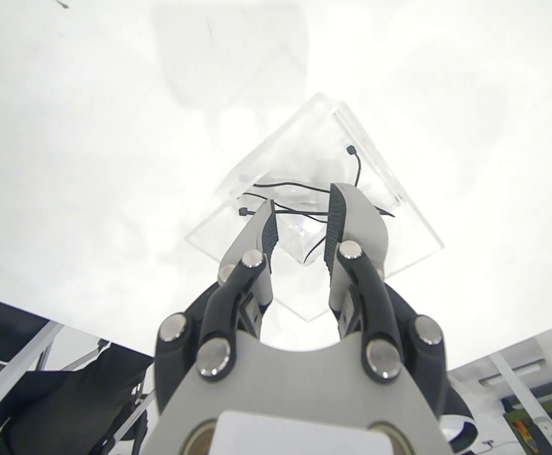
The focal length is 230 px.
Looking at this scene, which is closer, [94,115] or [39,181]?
[94,115]

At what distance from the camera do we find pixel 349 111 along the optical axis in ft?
0.35

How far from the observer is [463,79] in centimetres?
9.3

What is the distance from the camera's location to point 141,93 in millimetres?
112

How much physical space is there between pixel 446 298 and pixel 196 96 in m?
0.25

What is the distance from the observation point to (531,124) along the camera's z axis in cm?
10.2

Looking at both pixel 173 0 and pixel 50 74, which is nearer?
pixel 173 0

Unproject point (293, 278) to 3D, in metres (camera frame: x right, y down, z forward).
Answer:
(0.016, 0.040, 0.187)

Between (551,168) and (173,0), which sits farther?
(551,168)

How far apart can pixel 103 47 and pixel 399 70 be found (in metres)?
0.14

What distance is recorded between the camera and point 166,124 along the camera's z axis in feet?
0.39

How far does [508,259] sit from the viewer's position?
163mm

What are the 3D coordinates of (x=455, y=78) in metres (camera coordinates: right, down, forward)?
(0.090, -0.074, 0.093)

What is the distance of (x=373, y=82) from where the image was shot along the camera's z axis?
0.10 metres

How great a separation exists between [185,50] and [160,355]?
120 millimetres

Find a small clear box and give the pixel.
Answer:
(371, 164)

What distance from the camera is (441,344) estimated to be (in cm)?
6.4

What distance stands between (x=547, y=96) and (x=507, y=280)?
15.3 centimetres
